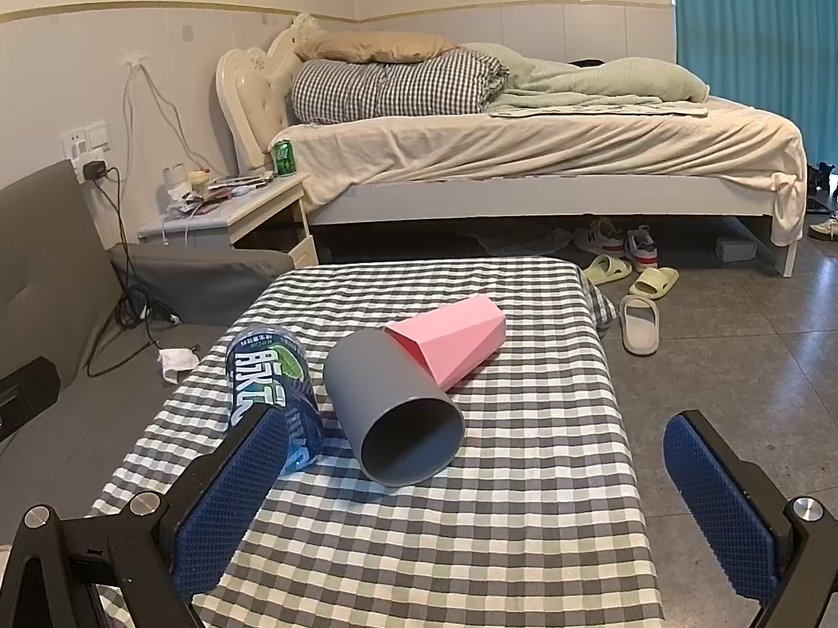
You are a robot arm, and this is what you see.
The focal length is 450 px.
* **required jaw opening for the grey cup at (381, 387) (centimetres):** 6.3
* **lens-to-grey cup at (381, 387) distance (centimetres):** 26.1
